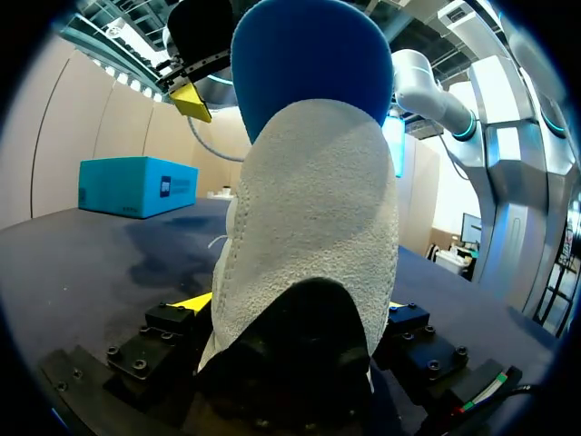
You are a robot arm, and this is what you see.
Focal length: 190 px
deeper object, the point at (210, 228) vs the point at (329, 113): point at (210, 228)
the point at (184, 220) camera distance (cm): 40.1
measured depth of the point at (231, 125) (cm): 221.7
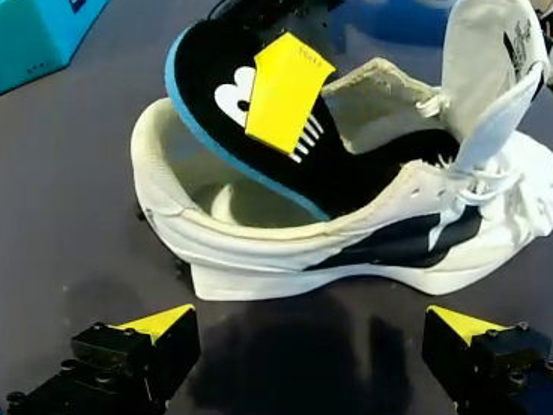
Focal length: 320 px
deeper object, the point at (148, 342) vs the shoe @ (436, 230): shoe @ (436, 230)
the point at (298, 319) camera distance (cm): 19.2
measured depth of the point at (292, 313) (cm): 19.4
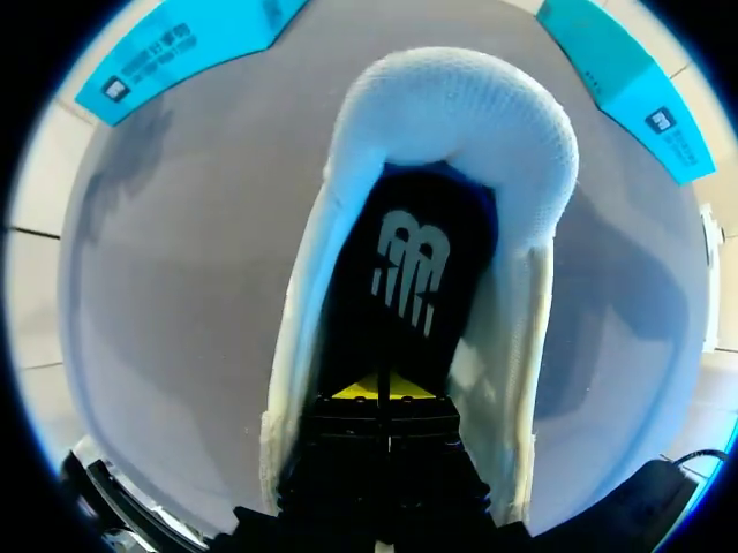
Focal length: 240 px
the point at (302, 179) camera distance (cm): 14.1
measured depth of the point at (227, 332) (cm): 13.7
